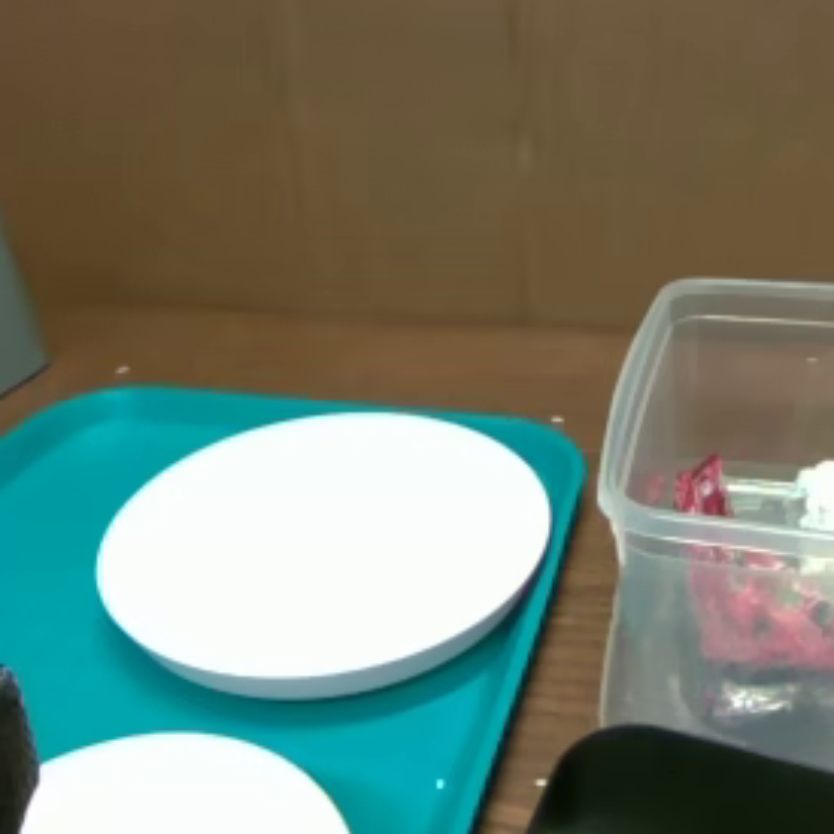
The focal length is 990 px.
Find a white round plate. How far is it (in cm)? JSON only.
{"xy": [326, 550], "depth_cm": 41.9}
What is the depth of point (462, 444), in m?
0.47
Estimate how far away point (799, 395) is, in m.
0.42
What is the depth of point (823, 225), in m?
0.57
